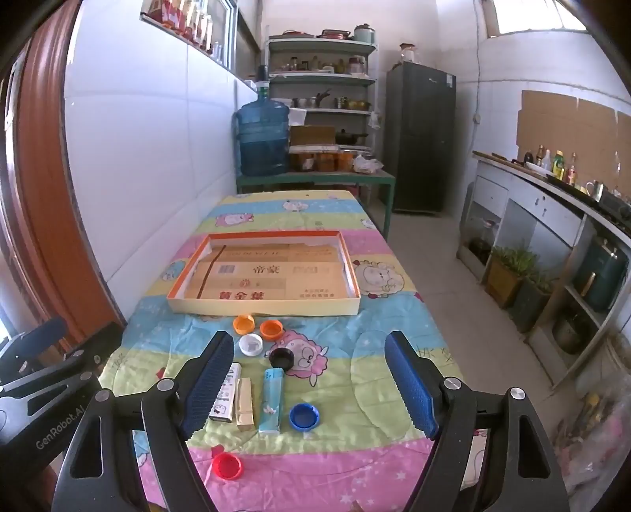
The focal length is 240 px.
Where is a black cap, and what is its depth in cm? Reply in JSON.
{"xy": [281, 358], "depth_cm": 28.2}
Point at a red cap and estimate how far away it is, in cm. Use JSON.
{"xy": [227, 466], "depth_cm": 17.1}
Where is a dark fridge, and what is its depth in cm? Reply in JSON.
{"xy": [420, 138], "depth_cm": 178.2}
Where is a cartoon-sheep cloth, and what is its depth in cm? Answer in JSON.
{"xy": [375, 355], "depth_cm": 29.6}
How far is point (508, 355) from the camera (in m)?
0.81
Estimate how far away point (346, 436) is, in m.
0.21
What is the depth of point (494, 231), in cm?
121.5
